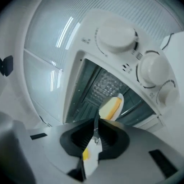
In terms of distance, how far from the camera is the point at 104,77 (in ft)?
1.02

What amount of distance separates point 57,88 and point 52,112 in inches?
28.10

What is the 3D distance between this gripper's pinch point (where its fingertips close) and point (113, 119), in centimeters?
11.6

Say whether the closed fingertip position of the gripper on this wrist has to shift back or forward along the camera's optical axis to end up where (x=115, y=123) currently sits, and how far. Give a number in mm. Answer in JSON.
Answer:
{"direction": "back", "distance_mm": 33}

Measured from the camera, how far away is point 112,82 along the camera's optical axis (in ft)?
1.02

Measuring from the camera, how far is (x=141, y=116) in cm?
12.2

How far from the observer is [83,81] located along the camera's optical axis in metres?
0.15

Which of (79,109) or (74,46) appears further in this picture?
(79,109)

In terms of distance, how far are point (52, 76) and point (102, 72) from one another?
482mm

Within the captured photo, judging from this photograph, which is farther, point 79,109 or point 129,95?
point 79,109

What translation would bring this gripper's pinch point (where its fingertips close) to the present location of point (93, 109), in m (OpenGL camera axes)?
(0.008, -0.077, -0.293)

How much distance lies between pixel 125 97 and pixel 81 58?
0.911 ft

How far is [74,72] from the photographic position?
0.290 feet

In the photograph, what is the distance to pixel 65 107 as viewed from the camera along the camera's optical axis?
6.04 inches

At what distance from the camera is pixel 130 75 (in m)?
0.06

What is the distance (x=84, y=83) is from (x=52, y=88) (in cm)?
58.5

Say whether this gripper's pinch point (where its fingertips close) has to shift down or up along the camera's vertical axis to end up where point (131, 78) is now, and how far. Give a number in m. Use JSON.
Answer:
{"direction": "up", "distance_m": 0.069}

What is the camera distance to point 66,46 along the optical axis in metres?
0.31

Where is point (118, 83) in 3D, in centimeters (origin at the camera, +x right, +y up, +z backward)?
(15.8, 4.9, -30.2)

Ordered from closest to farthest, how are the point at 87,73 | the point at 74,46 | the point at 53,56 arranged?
1. the point at 74,46
2. the point at 87,73
3. the point at 53,56

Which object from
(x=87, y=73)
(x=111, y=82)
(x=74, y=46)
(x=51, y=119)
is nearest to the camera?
(x=74, y=46)

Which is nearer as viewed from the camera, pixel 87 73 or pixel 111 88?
pixel 87 73

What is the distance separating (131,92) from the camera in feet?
0.74

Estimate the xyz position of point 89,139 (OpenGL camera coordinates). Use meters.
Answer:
(-0.007, -0.092, -0.086)

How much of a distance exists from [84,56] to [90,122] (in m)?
0.10

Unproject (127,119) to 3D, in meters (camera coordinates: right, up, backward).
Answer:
(0.130, -0.103, -0.164)

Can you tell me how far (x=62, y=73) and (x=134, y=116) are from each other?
0.53 metres
